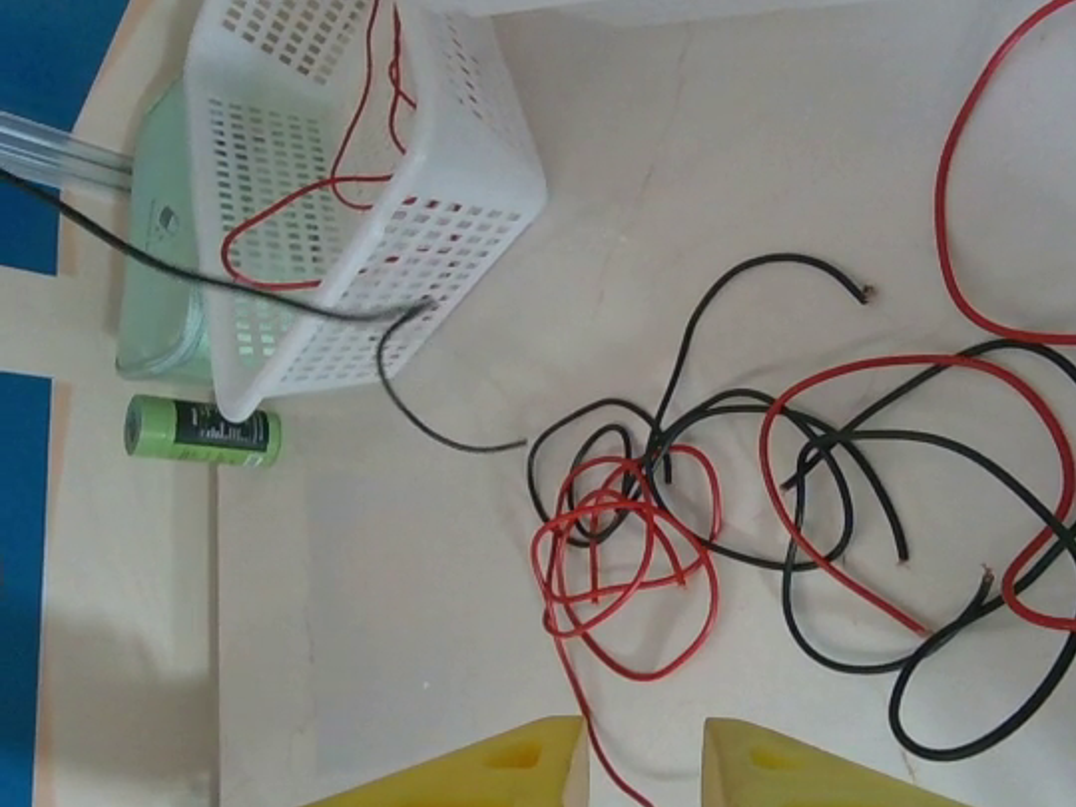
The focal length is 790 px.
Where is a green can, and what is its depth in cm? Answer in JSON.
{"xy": [170, 429], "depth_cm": 60.7}
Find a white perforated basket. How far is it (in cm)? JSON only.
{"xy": [275, 64], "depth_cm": 60.3}
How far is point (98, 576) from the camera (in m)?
0.742
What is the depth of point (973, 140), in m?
0.272
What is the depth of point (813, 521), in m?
0.306
